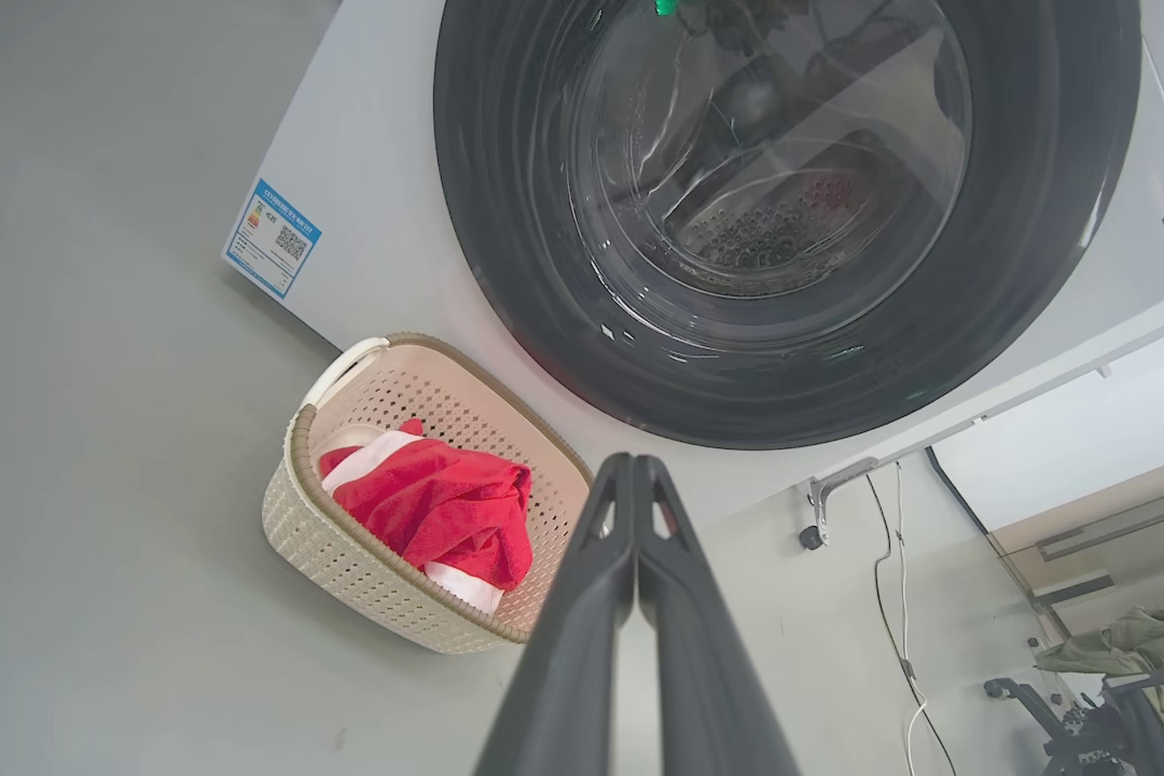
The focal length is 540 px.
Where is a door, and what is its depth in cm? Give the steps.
Pixel: (1035, 269)
Edge pixels: (453, 225), (1098, 225)
Span in pixels = 1098 - 453 = 645 px
Actual span ≈ 44.1 cm
Distance = focal length · actual span / span in pixels = 540 · 44.1 / 645 = 36.9 cm
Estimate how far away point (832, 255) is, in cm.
44.0
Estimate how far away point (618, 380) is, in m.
0.457
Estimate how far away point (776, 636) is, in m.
0.923
